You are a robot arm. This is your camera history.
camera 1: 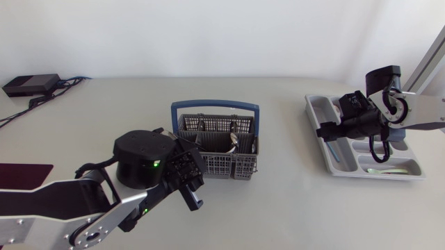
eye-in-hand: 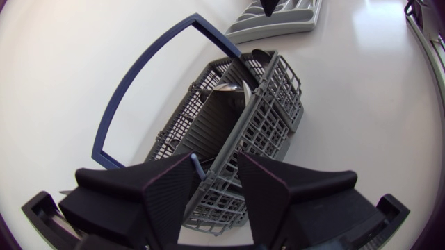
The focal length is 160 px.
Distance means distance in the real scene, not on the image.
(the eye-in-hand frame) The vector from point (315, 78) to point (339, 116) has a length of 0.094 m.
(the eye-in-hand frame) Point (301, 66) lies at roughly 0.279 m from the camera.
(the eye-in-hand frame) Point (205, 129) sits 0.206 m from the camera.
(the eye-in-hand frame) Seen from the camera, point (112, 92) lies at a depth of 0.571 m.
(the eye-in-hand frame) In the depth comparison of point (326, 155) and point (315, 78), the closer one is point (326, 155).
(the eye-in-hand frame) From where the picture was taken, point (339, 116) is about 0.178 m away.
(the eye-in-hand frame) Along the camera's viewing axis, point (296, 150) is 0.202 m out.
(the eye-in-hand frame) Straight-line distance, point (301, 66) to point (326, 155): 0.191 m.
